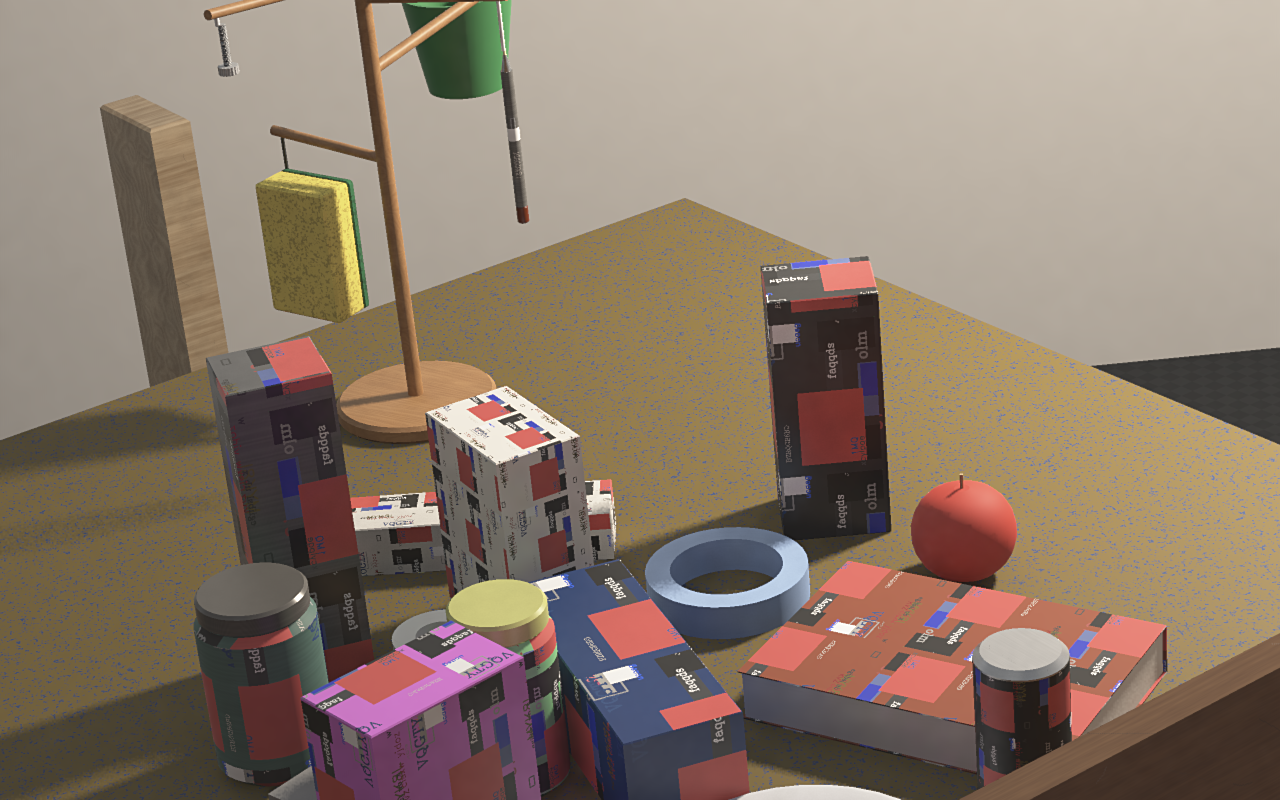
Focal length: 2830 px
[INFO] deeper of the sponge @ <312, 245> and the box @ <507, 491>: The sponge
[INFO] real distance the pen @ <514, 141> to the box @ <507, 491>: 0.3 metres
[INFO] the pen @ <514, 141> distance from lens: 2.0 metres
